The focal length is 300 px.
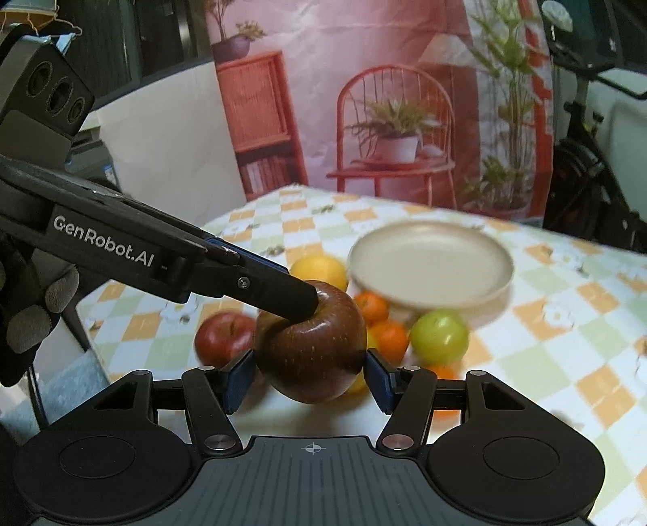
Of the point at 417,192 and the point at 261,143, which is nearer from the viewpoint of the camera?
the point at 261,143

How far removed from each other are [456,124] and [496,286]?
2.776 ft

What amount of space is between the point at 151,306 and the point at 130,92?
1221 mm

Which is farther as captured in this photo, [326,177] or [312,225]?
[326,177]

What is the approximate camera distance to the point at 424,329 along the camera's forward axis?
221 millimetres

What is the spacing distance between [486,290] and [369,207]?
313 mm

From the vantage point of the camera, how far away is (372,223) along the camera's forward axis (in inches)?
19.18

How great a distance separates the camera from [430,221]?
398mm

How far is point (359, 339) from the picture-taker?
0.433 ft

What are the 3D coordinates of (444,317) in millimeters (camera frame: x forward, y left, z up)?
(219, -105, -27)

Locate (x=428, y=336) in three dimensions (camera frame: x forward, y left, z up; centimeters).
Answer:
(21.7, -9.1, -4.1)

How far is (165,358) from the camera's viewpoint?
0.947 feet

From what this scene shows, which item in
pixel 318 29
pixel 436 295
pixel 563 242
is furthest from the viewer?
pixel 318 29

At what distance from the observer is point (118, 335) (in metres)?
0.335

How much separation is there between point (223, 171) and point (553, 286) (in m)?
1.233

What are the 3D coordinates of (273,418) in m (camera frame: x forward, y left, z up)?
(0.217, 0.028, -0.105)

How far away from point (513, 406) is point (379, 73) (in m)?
0.993

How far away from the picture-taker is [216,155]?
116.0 centimetres

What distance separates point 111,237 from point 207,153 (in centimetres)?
126.7

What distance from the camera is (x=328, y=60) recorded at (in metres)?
0.737

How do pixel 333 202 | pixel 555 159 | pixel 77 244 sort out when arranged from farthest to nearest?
pixel 555 159, pixel 333 202, pixel 77 244

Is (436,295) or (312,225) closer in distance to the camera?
(436,295)

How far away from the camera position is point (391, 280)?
0.338m
